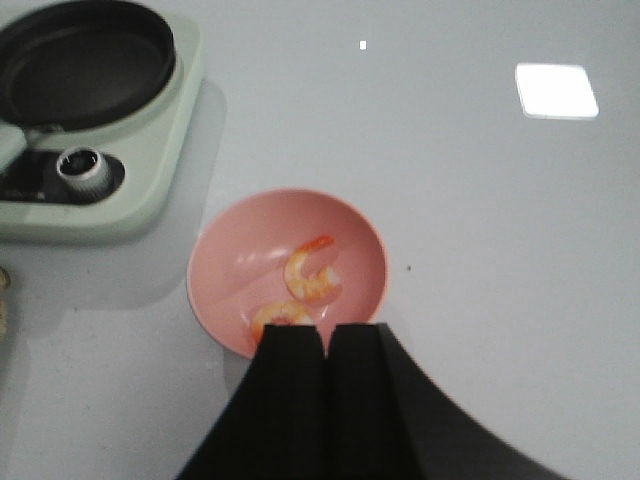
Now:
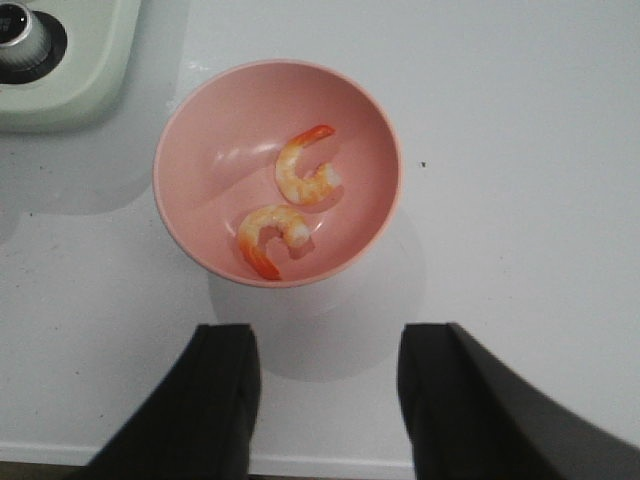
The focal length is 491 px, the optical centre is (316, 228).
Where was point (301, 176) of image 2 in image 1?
[306, 276]
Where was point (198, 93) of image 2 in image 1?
[226, 210]
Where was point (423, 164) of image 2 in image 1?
[409, 268]
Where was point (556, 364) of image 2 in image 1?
[534, 445]
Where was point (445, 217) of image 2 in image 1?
[429, 313]
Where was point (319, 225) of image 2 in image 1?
[321, 317]
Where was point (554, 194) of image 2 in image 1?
[520, 295]
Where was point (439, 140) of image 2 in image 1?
[421, 250]
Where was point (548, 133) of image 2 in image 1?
[511, 245]
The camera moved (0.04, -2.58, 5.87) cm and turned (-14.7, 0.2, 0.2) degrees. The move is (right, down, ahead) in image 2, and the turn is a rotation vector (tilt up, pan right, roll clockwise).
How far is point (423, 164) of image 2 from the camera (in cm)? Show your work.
Match in image 1: (409, 268)
Lens distortion: small
Corrected for the turn = (409, 268) rotated by (14.7, -0.2, -0.2) degrees = (408, 141)
Parallax in y = 141 - 164 = -23 px
Pixels from centre = 141 - 228 = -87 px
Depth = (focal length * move down - pixels from centre * move ahead) / parallax = (491 * (-2.58) - (-87) * 5.87) / (-23) = (-1266.78 - (-510.69)) / (-23) = -756.09 / (-23) = 32.9 cm
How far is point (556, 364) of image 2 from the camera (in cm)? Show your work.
Match in image 1: (534, 445)
Lens distortion: small
Corrected for the turn = (534, 445) rotated by (14.7, -0.2, -0.2) degrees = (517, 306)
Parallax in y = 306 - 364 = -58 px
Pixels from centre = 306 - 228 = 78 px
Depth = (focal length * move down - pixels from centre * move ahead) / parallax = (491 * (-2.58) - 78 * 5.87) / (-58) = (-1266.78 - 457.86) / (-58) = -1724.64 / (-58) = 29.7 cm
